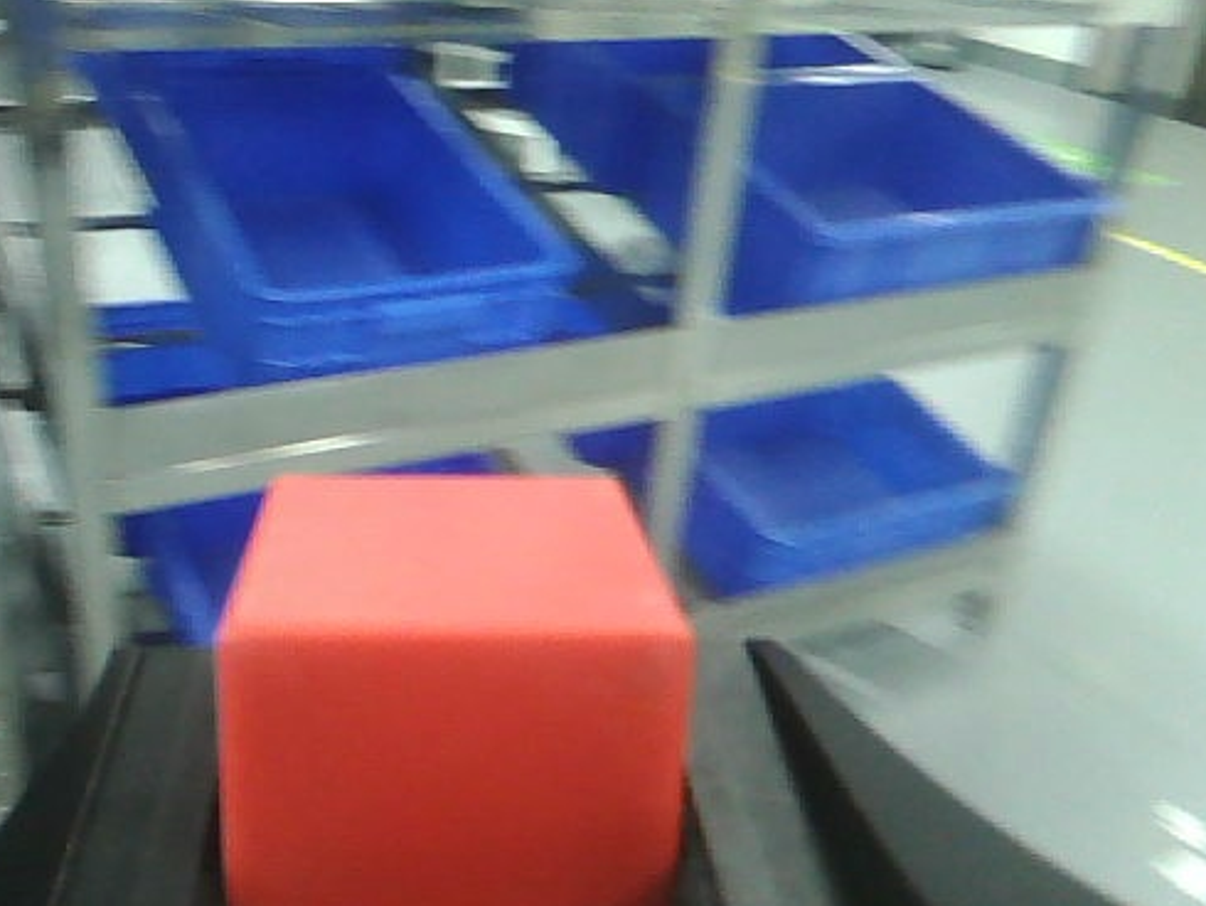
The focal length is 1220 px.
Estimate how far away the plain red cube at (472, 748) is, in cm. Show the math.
Real size: about 3.3 cm
Opposite edges: (220, 748), (687, 748)
Apparent size = 687 - 220 = 467 px
Depth = focal length * real size / apparent size = 1220 * 3.3 / 467 = 8.6 cm
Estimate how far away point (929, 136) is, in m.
1.632
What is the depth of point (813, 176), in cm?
166.2
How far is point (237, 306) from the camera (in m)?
1.009
